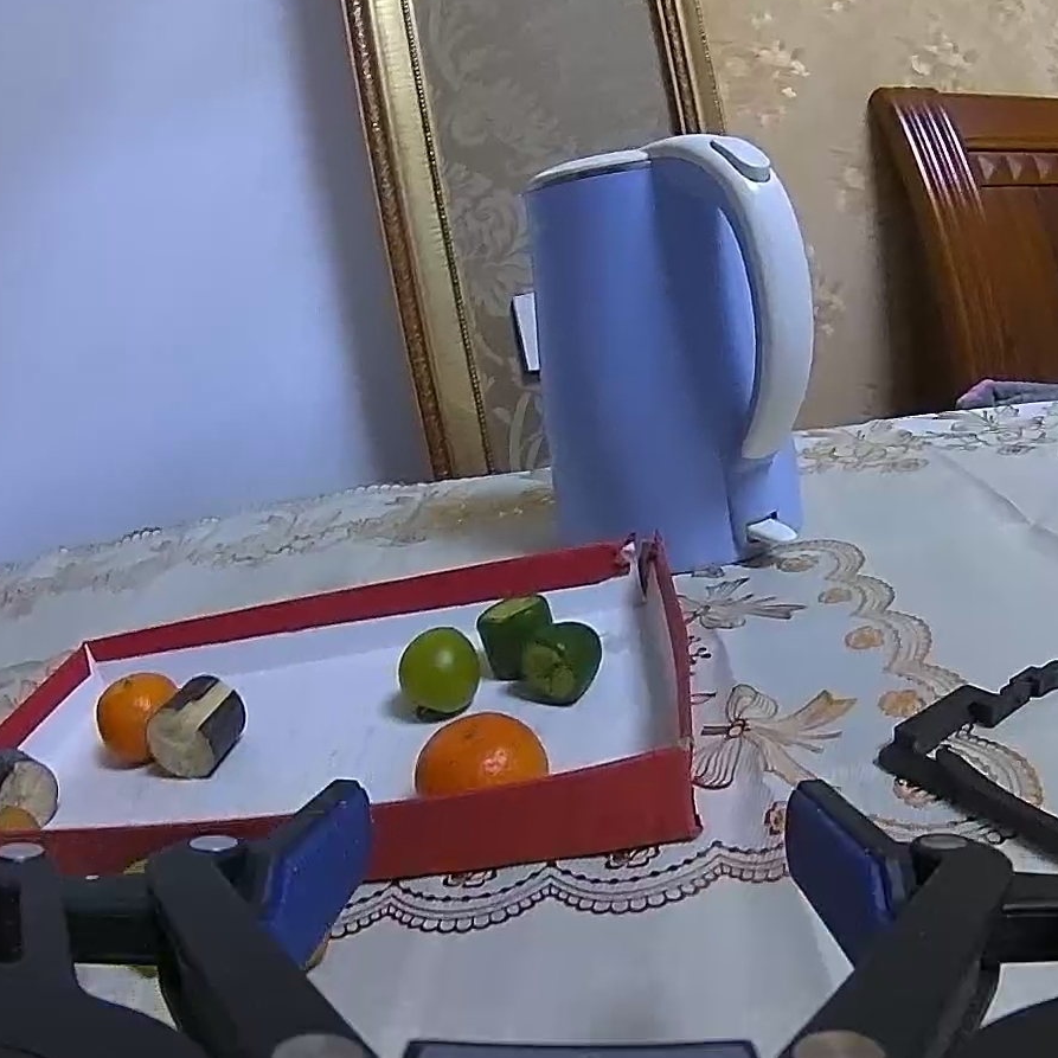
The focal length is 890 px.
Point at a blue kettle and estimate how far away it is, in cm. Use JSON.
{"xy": [665, 251], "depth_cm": 43.5}
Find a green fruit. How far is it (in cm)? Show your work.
Location: (442, 664)
Endpoints: (426, 711), (454, 627)
Span in the image = √((454 - 426)² + (711 - 627)²) = 89 px
Physical span ≈ 3.7 cm
Distance = focal length × physical span / span in the image = 890 × 3.7 / 89 = 37.0 cm
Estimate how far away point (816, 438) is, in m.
0.702
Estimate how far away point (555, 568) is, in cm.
43.7
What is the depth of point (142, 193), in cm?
95.3
